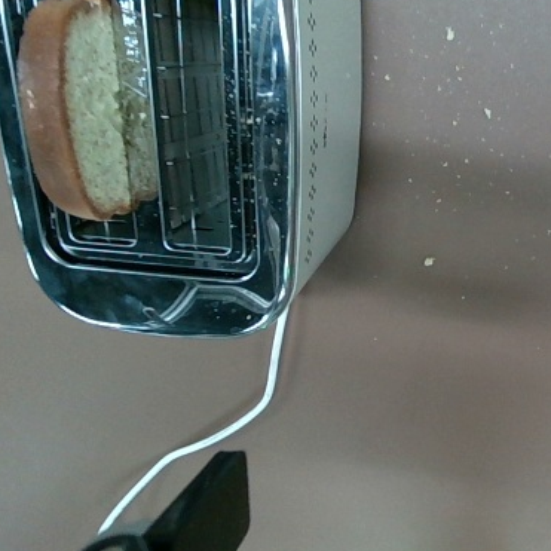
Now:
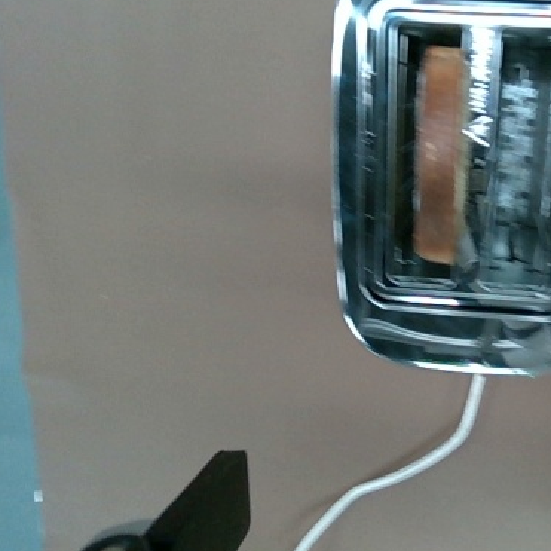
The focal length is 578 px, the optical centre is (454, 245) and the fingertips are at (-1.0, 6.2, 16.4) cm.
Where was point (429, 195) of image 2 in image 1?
[36, 145]
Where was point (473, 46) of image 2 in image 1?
out of view
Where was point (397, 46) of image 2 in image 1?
out of view
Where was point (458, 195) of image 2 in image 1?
[79, 145]
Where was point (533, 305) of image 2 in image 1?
[222, 267]
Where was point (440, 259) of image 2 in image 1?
[83, 214]
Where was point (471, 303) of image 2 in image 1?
[158, 264]
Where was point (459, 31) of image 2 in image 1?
out of view
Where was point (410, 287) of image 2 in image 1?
[94, 246]
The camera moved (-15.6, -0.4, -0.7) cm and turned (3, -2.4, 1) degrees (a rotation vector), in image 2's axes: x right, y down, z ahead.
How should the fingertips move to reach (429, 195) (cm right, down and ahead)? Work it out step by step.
Same point in image 1: (36, 145)
Lens distortion: small
Corrected for the turn = (36, 145) rotated by (-3, 2.4, -1) degrees = (73, 185)
Disparity in x = 73 − 429 = -356 px
Pixels from centre = 73 − 454 = -381 px
Depth = (focal length × move right − pixels from centre × move ahead) ÷ disparity = (578 × (-15.6) − (-381) × (-0.7)) ÷ (-356) = (-9016.8 − 266.7) ÷ (-356) = -9283.5 ÷ (-356) = 26.1 cm
Right of the camera = (x − centre x) × depth ÷ focal length = (429 − 454) × 26.1 ÷ 578 = -1.1 cm
Down from the camera = (y − centre y) × depth ÷ focal length = (195 − 245) × 26.1 ÷ 578 = -2.3 cm
Offset = (right, down, depth) − fingertips = (-1.1, -2.3, 26.1) − (-1.0, 6.2, 16.4) = (-0.1, -8.5, 9.7) cm
If I closed now, would that point be between the fingertips? no
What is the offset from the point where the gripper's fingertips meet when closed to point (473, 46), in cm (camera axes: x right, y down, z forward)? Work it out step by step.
Same point in image 1: out of view, so can't triangulate
Depth by eye ≈ 28.5 cm
Right of the camera = (x − centre x) × depth ÷ focal length = (473 − 454) × 28.5 ÷ 578 = 0.9 cm
Down from the camera = (y − centre y) × depth ÷ focal length = (46 − 245) × 28.5 ÷ 578 = -9.8 cm
Offset = (right, down, depth) − fingertips = (0.9, -9.8, 28.5) − (-1.0, 6.2, 16.4) = (1.9, -16.0, 12.1) cm
If I closed now, would that point be between the fingertips? no
